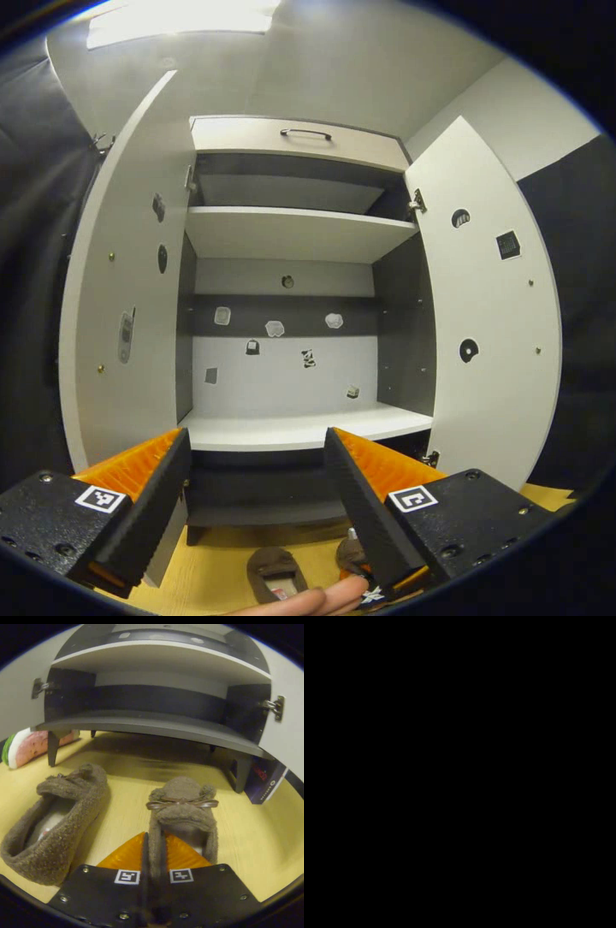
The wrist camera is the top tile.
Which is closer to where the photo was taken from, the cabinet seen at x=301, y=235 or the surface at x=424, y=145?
The cabinet seen at x=301, y=235.
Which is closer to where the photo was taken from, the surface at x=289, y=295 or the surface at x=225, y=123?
The surface at x=225, y=123.
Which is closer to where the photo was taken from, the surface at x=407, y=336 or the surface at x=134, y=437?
The surface at x=134, y=437.
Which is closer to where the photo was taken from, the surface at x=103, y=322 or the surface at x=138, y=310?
The surface at x=103, y=322.
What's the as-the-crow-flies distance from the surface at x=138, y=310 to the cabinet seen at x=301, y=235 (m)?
0.430 m.
